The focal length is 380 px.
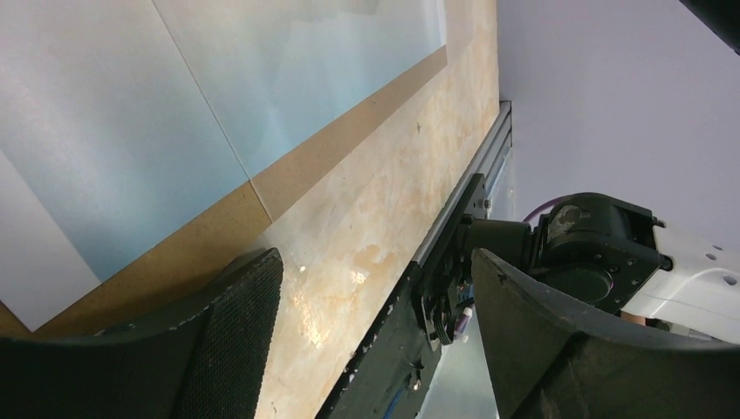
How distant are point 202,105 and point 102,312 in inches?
2.47

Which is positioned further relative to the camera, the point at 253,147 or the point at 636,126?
the point at 636,126

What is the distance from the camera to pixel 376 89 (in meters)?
0.21

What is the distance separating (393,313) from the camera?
0.833ft

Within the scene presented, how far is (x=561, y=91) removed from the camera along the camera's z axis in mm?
534

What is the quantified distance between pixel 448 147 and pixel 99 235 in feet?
0.93

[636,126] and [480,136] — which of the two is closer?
[480,136]

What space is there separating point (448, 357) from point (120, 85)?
360 millimetres

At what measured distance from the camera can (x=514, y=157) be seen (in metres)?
0.62

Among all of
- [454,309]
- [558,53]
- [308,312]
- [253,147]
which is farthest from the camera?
[558,53]

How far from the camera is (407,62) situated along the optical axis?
24.5cm

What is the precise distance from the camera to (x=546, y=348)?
0.08 meters

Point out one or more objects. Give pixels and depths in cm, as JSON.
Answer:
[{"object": "board", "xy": [218, 227], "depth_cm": 12.3}]

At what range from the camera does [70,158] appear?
85 mm

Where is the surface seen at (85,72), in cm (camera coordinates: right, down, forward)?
(-6.7, -3.2, 8.6)

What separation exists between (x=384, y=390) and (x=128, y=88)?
0.23m

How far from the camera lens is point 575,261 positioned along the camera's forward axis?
0.27 metres

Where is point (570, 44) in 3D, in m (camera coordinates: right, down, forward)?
(0.259, -0.220, 0.498)
